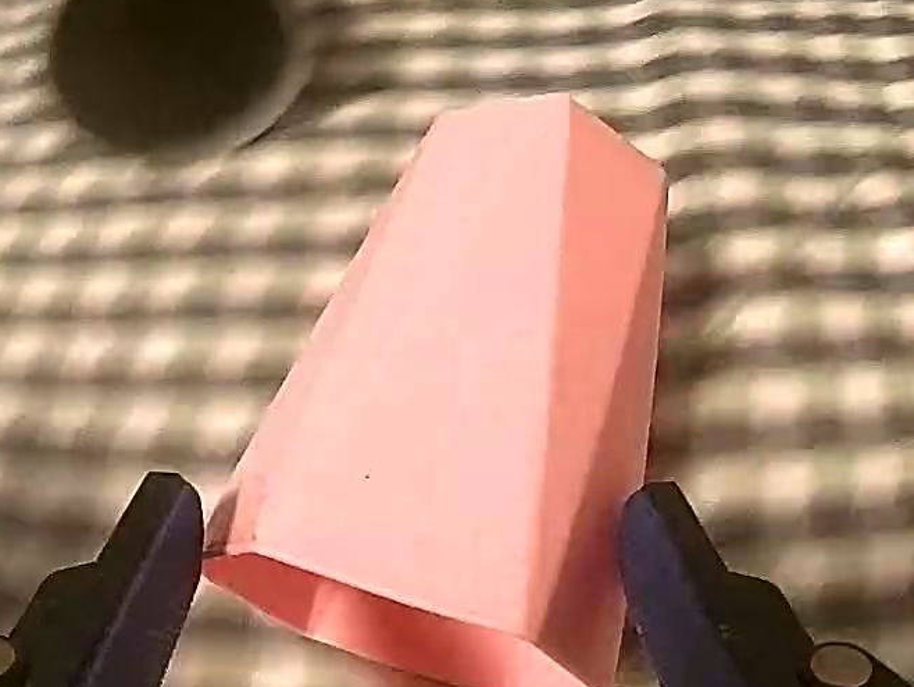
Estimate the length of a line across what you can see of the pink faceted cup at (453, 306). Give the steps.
Physical size ≈ 10.7 cm
Edges: (403, 671), (481, 104)
Size in pixels = √((481 − 403)² + (671 − 104)²) = 572 px
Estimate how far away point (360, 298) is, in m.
0.136
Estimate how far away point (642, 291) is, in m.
0.139
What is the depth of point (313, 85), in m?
0.248
